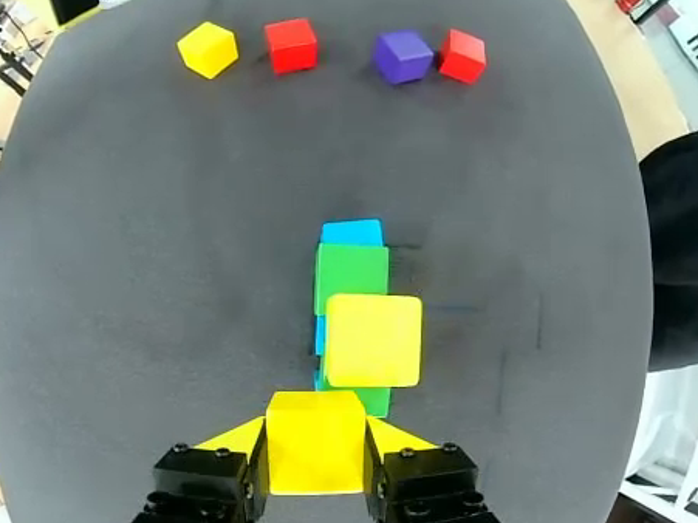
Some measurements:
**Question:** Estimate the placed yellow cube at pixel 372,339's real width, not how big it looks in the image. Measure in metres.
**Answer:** 0.03

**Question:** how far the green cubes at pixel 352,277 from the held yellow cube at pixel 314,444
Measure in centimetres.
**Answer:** 7

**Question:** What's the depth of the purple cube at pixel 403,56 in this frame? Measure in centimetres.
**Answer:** 17

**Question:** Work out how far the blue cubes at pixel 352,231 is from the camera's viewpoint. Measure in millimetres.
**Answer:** 162

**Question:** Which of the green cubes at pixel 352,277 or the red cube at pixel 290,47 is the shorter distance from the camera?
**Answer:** green cubes

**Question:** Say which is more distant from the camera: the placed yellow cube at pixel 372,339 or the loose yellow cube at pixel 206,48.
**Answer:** loose yellow cube

